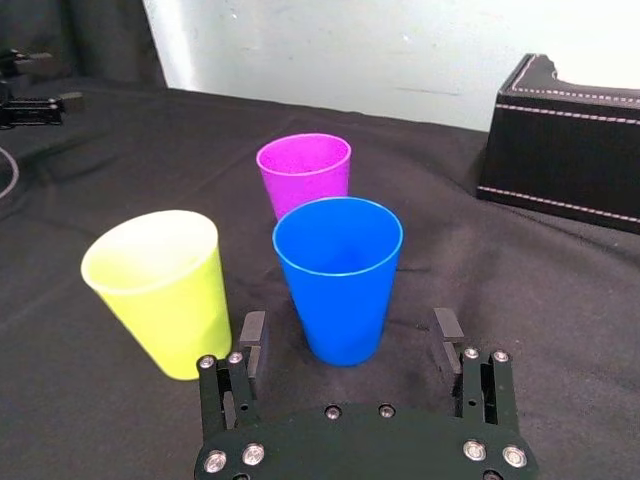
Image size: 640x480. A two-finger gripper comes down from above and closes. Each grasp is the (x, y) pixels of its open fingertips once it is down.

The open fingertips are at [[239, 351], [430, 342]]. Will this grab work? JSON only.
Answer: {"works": false, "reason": "slips"}

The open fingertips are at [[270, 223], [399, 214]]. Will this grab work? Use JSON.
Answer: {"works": false, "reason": "misses"}

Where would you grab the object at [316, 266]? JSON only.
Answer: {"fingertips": [[260, 280], [419, 272]]}

